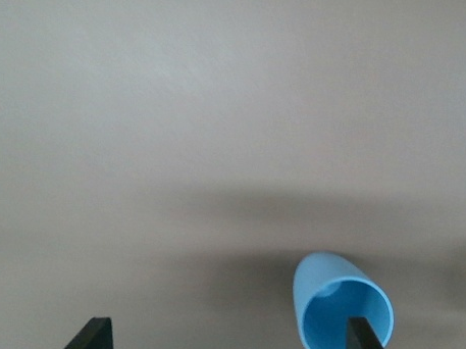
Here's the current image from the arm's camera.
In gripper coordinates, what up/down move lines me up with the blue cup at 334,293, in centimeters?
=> down by 5.8
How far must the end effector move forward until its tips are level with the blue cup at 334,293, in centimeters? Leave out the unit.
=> 18.2
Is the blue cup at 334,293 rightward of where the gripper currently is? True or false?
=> true
